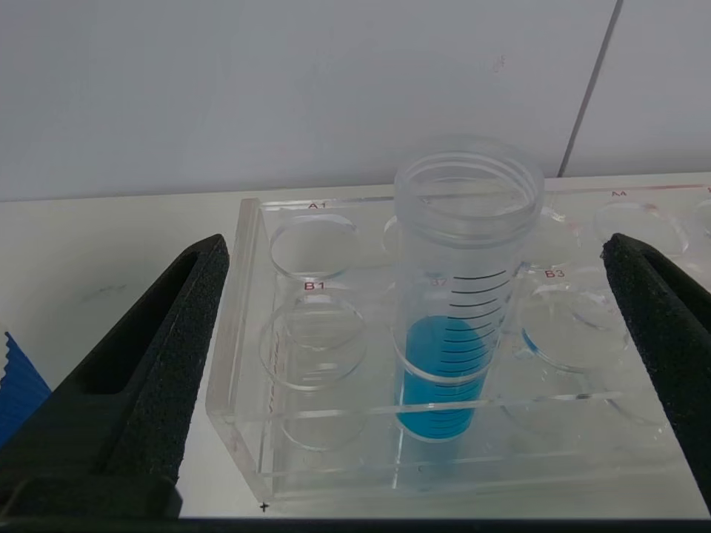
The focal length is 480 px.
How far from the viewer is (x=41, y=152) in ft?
0.895

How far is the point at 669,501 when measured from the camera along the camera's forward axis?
6.99 inches

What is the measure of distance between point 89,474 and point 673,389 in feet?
0.322

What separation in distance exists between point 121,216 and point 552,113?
0.852 ft

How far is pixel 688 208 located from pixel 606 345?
0.138 m

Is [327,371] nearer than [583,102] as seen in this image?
Yes

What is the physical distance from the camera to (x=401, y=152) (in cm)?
28.3

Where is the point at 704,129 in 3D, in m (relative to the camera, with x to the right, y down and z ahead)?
(0.217, -0.085, 0.283)

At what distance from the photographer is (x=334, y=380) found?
20.4 cm

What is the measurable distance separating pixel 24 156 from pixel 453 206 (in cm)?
24.7

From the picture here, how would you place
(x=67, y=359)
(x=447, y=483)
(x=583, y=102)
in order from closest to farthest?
(x=447, y=483), (x=67, y=359), (x=583, y=102)

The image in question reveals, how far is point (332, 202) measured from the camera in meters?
0.287

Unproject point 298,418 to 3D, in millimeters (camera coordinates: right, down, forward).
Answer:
(-23, 61, 193)

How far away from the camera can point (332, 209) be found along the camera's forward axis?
0.281 metres

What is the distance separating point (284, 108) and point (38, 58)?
0.386 ft

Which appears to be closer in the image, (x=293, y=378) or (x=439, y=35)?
(x=293, y=378)

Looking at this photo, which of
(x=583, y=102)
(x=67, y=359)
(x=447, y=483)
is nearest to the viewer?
(x=447, y=483)

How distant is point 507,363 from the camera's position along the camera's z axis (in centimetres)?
20.6

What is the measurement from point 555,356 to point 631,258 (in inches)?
4.40

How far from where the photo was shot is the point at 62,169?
0.282 meters

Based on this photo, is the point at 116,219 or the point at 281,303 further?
the point at 116,219

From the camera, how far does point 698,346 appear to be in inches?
3.13

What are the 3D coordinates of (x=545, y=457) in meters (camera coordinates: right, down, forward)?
(0.078, 0.078, 0.191)
